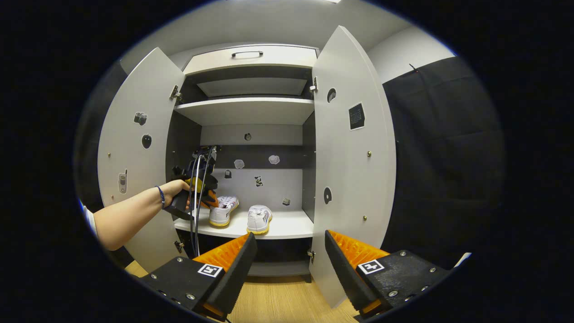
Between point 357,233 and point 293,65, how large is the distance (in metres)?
0.569

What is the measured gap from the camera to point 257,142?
2.151ft

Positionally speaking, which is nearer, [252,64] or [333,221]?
[333,221]

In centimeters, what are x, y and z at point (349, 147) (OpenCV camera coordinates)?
(10.5, -2.7, 22.8)

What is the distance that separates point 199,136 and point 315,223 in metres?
0.646

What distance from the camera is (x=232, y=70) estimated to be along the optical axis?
0.407 metres

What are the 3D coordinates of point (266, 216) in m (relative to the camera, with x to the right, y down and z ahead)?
(-0.067, 0.196, 0.427)

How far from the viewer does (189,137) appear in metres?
0.503

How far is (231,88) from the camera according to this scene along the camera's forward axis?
56.4cm

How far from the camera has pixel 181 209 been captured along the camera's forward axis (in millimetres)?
267

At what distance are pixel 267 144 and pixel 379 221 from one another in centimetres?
58.9

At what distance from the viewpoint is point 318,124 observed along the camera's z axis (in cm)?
38.1

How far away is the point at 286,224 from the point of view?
1.529ft

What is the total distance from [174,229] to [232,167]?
0.408 m

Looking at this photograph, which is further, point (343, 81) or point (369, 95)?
point (343, 81)

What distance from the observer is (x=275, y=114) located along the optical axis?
53.9 centimetres

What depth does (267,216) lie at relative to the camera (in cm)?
44.9

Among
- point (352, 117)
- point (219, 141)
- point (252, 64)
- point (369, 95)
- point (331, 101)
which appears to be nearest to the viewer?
point (369, 95)

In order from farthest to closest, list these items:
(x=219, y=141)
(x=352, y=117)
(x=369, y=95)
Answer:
(x=219, y=141), (x=352, y=117), (x=369, y=95)

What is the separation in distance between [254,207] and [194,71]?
0.658m

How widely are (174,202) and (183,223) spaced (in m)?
0.186

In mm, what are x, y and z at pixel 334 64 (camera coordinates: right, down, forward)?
(108, -253, 249)

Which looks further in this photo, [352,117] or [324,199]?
[324,199]
